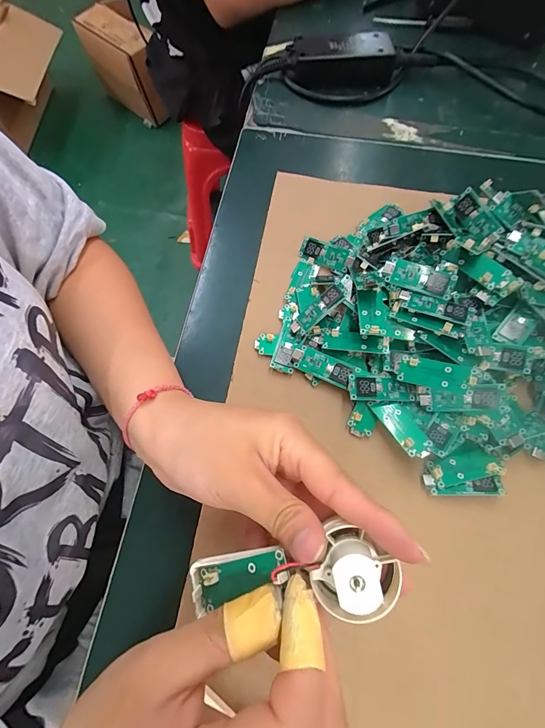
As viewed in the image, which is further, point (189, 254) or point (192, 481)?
point (189, 254)

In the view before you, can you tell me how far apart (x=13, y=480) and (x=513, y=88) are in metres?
0.617

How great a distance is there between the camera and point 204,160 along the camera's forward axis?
846mm

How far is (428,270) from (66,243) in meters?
0.263

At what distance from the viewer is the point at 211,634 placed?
12.8 centimetres

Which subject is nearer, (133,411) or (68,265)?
(133,411)

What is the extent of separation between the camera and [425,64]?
0.407 meters

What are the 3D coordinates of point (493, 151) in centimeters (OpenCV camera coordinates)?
(24.3, -23.2, 37.6)

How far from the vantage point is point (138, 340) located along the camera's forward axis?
0.754ft

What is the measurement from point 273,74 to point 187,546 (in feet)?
1.661

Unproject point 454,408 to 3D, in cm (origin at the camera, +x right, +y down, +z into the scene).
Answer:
(12.6, 3.1, 23.7)

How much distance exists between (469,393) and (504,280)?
8.6 centimetres

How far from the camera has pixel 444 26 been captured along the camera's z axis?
437mm

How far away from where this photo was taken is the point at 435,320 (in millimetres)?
243

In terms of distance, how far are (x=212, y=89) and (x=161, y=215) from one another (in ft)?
2.106

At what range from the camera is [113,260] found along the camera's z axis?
0.288 meters

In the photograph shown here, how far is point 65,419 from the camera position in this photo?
0.621 feet

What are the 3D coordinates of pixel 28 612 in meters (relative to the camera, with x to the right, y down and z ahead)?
(-0.127, 0.129, 0.178)

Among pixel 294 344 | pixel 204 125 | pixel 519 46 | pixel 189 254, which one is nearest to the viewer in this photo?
pixel 294 344

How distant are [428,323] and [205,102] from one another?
701mm

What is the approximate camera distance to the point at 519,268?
24.5 centimetres

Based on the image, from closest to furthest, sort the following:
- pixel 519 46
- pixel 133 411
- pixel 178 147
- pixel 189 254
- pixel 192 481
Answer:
pixel 192 481, pixel 133 411, pixel 519 46, pixel 189 254, pixel 178 147
